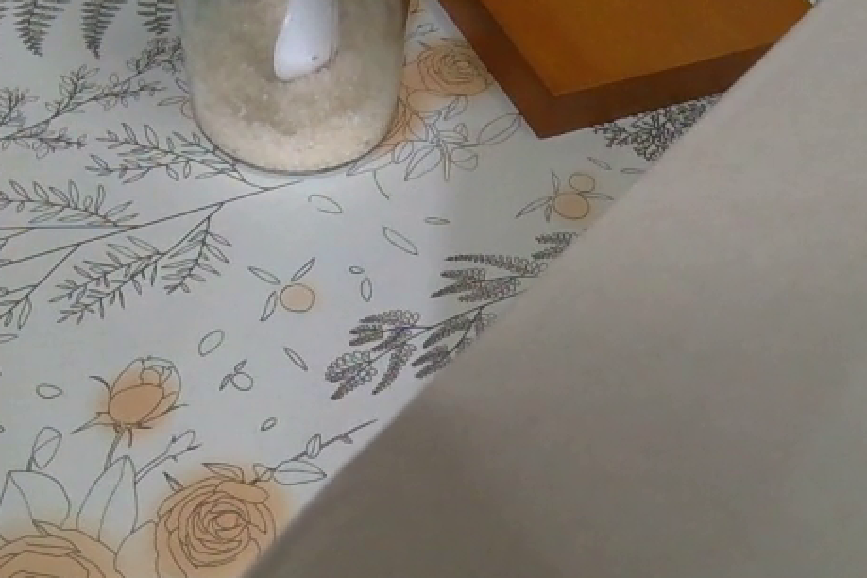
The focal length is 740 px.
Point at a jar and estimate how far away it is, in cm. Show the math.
Position in the image: (316, 121)
Edges: (182, 36), (403, 36)
Size in the image = 403 − 182 = 221 px
True size ≈ 5.8 cm
Depth = focal length × true size / size in the image = 740 × 5.8 / 221 = 19.4 cm
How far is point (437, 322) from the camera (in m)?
0.198
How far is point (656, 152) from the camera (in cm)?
24.3
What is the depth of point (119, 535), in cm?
16.1
